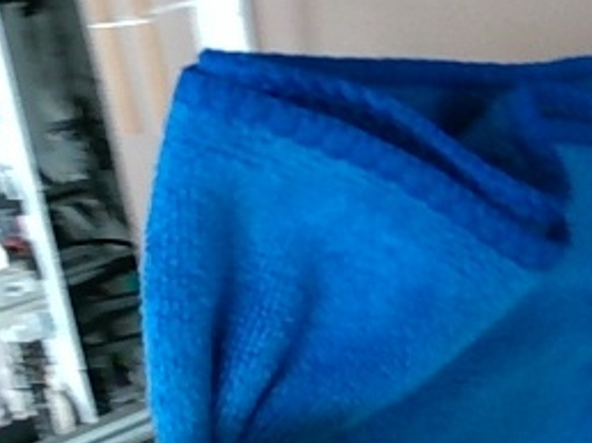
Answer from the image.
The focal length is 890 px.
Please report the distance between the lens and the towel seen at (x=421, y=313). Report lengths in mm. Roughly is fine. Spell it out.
One hundred forty millimetres.
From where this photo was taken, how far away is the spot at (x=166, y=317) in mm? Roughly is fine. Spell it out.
One hundred thirty-nine millimetres.
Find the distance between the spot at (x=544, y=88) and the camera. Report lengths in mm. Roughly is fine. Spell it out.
One hundred forty-three millimetres.
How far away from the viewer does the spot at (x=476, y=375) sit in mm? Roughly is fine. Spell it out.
One hundred fifty-two millimetres.
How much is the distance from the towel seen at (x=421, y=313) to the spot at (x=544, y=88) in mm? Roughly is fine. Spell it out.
Forty-one millimetres.
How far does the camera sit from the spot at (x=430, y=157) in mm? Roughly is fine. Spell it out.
One hundred thirty-six millimetres.
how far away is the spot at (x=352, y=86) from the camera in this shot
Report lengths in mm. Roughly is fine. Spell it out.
One hundred thirty-five millimetres.
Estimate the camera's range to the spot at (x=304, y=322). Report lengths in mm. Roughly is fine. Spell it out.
One hundred forty-two millimetres.
